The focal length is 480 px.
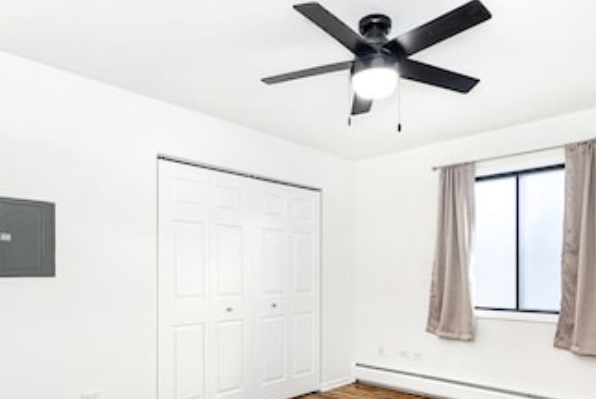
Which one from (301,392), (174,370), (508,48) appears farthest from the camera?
(301,392)

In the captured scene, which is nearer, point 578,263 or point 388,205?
point 578,263

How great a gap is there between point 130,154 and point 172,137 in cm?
40

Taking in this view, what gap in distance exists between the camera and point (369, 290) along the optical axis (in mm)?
5330

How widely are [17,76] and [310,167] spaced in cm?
274

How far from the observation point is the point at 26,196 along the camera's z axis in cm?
304

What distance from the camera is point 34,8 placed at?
103 inches

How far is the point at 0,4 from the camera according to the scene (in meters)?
2.58

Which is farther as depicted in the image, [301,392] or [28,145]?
[301,392]

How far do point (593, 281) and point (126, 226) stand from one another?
3561 mm

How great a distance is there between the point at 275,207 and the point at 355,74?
2.39 meters

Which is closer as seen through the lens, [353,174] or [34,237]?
[34,237]

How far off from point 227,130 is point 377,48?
2.15 metres

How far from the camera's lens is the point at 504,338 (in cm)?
422

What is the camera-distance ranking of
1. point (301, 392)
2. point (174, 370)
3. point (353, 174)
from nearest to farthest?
point (174, 370)
point (301, 392)
point (353, 174)

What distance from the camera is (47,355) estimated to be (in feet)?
9.75

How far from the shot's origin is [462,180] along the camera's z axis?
4.64m

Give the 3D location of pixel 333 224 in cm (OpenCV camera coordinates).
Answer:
(39, 30, 530)

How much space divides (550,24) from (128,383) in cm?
345

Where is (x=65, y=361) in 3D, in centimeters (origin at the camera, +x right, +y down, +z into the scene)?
(-151, 106, 304)

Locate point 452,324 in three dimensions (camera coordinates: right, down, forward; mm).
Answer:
(1488, 1208, 4499)

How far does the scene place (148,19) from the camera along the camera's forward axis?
2.69 m

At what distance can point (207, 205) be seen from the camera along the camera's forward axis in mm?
4121
